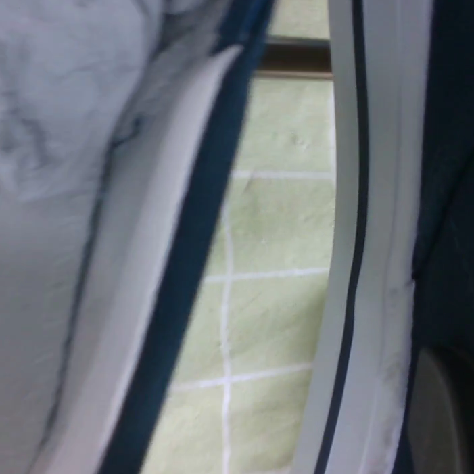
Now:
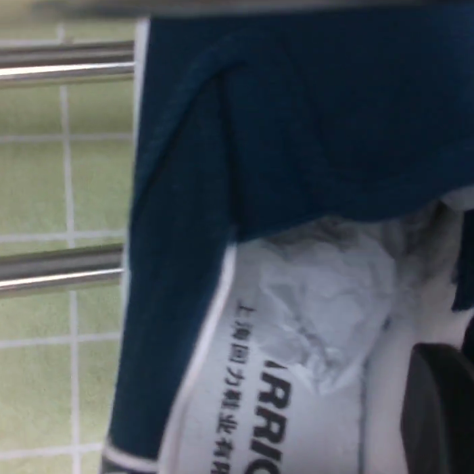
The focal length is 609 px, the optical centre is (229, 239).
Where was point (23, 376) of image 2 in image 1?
out of view
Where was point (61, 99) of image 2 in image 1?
out of view
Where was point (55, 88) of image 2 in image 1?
out of view
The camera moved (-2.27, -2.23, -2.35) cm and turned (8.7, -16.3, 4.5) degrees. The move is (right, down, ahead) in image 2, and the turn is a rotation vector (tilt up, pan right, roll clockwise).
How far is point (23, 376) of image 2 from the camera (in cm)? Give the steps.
In image 1: out of view, so can't triangulate
Depth by eye ≈ 22.8 cm
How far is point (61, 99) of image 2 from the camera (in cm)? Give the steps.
In image 1: out of view, so can't triangulate
Depth by eye ≈ 24.9 cm
